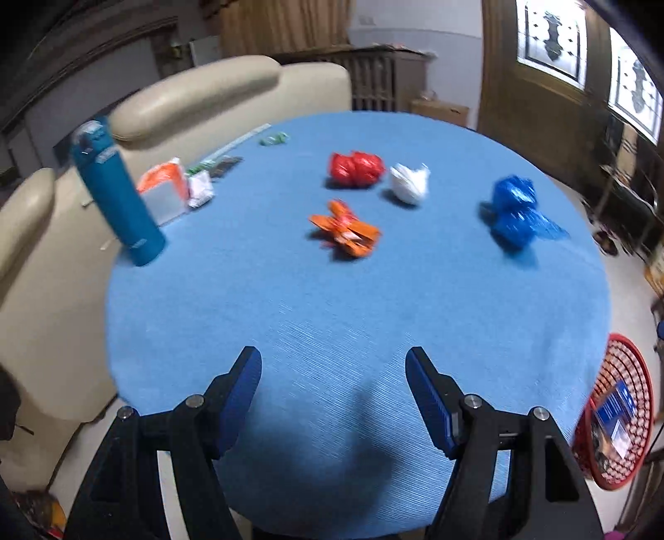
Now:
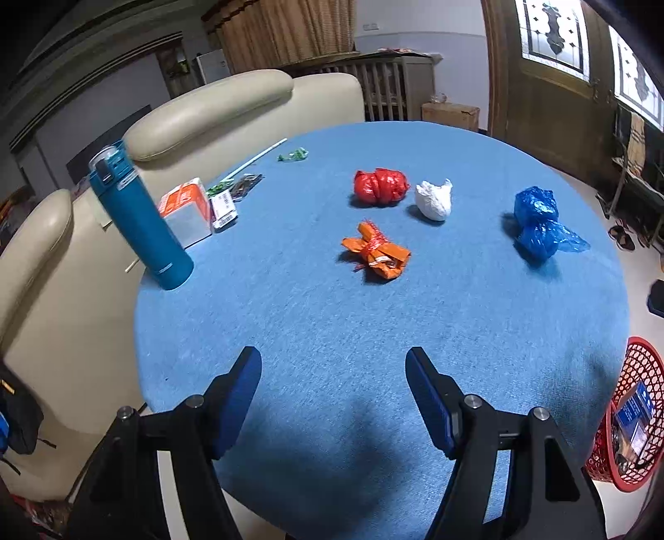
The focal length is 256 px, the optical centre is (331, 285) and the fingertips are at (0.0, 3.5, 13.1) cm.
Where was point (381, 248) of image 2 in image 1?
[350, 226]
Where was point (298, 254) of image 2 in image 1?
[268, 231]
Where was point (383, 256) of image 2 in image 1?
[352, 234]
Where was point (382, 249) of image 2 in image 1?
[352, 227]
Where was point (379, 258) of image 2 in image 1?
[347, 235]
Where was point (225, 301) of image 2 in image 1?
[194, 277]
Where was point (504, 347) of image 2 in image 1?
[475, 330]
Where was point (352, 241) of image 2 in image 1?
[321, 218]
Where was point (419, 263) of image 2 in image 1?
[390, 242]
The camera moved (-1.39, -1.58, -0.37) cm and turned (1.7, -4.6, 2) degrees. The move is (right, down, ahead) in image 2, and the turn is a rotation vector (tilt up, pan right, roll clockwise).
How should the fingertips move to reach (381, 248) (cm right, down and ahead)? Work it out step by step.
Same point in image 1: (350, 226)
Lens distortion: small
Without the rotation = (350, 226) rotated by (-1.7, 4.6, -2) degrees = (369, 232)
Parallax in y = 232 - 248 = -16 px
Pixels from centre = 232 - 285 = -53 px
Depth = (focal length * move down - pixels from centre * move ahead) / parallax = (256 * (-1.58) - (-53) * (-0.37)) / (-16) = (-404.48 - 19.61) / (-16) = -424.09 / (-16) = 26.5 cm
Right of the camera = (x - centre x) * depth / focal length = (381 - 331) * 26.5 / 256 = 5.2 cm
Down from the camera = (y - centre y) * depth / focal length = (248 - 285) * 26.5 / 256 = -3.8 cm
Offset = (right, down, depth) - fingertips = (5.2, -3.8, 26.5) - (0.0, 3.5, 13.1) = (5.2, -7.3, 13.4) cm
Between the fingers? no
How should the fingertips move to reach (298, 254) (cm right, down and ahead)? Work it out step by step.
Same point in image 1: (268, 231)
Lens distortion: too large to triangulate
Depth by eye ~ 31.8 cm
Right of the camera = (x - centre x) * depth / focal length = (298 - 331) * 31.8 / 256 = -4.1 cm
Down from the camera = (y - centre y) * depth / focal length = (254 - 285) * 31.8 / 256 = -3.9 cm
Offset = (right, down, depth) - fingertips = (-4.1, -3.9, 31.8) - (0.0, 3.5, 13.1) = (-4.1, -7.4, 18.7) cm
Between the fingers? no
